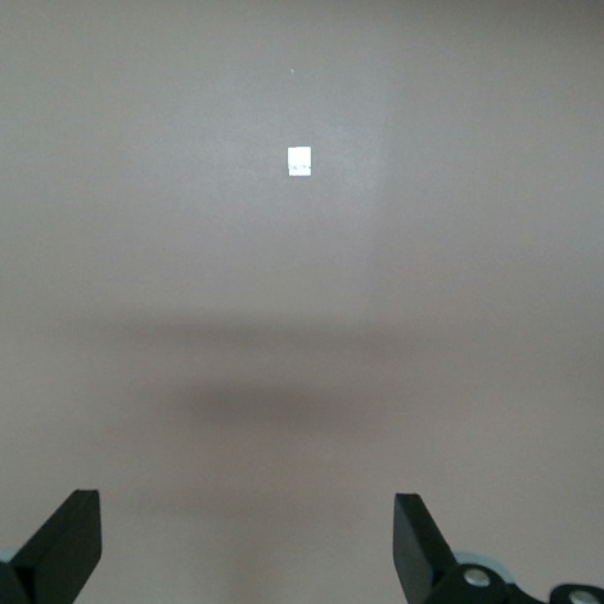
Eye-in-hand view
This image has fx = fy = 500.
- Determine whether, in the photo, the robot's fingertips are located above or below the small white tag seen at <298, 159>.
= below
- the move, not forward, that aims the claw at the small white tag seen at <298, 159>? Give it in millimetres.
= right by 30, then up by 196
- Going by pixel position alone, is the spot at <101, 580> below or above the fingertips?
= below
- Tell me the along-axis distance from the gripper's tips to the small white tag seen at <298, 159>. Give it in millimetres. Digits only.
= 397
